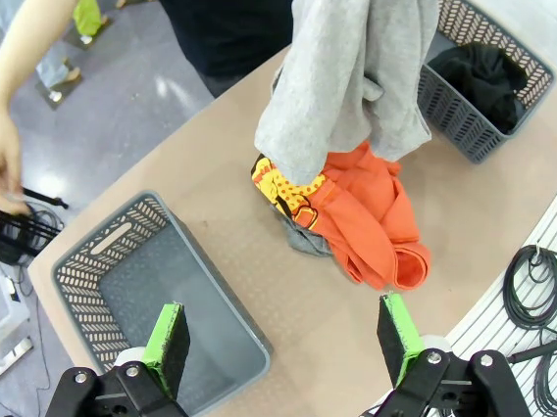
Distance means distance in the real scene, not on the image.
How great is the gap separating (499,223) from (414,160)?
0.192m

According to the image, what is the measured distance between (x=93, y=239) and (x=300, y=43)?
410 mm

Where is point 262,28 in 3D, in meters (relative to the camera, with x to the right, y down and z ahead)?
(-0.032, -0.378, 0.684)

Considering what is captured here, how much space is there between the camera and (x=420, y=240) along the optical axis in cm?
54.9

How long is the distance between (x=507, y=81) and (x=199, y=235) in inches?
23.65

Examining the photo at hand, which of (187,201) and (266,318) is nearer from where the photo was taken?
(266,318)

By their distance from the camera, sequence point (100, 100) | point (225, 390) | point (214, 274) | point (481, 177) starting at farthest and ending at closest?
1. point (100, 100)
2. point (481, 177)
3. point (225, 390)
4. point (214, 274)

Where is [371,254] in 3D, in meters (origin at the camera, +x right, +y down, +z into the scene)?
(0.133, 0.066, 0.497)

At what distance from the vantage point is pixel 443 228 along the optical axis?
1.799 ft

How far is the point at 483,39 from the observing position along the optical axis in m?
0.563

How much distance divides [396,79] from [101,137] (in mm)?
1789

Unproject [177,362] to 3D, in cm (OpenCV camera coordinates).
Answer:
(-3.7, 5.7, 12.0)

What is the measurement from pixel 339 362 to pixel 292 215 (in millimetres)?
241

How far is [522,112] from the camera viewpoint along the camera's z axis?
0.579m

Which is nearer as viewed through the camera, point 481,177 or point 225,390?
point 225,390

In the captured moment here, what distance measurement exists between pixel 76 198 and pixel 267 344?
5.150 feet

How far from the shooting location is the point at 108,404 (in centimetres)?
8.6

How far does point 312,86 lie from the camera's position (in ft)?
0.915

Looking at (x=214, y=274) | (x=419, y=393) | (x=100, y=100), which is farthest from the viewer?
(x=100, y=100)

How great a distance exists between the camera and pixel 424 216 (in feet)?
1.828

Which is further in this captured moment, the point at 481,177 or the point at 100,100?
the point at 100,100

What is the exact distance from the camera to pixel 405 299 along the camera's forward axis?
20.69 inches

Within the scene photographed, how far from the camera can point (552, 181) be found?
0.543m
